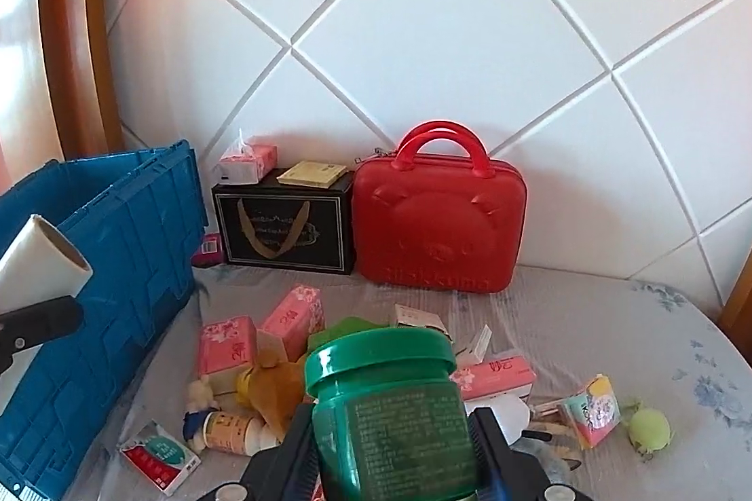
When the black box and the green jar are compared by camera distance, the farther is the black box.
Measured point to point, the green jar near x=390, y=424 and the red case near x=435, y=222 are 62 centimeters apart.
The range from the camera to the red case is 68 centimeters.
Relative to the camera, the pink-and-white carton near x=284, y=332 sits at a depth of 58 centimeters.
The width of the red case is 29 centimeters.
